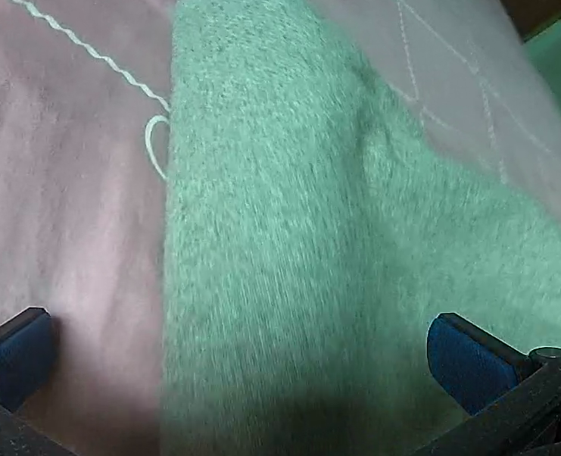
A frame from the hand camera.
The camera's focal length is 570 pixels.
depth of the surface at x=555, y=381 - 88 mm
Euclidean distance the surface at x=555, y=381 to the surface at x=127, y=427 - 96 mm
measured depth of the surface at x=127, y=427 - 128 mm
front-most of the surface at x=515, y=10, the surface at x=40, y=414 - The surface at x=40, y=414
lens-to-surface at x=97, y=272 distance - 142 mm
lens-to-surface at x=17, y=198 distance - 133 mm
the surface at x=112, y=360 distance from lens - 134 mm
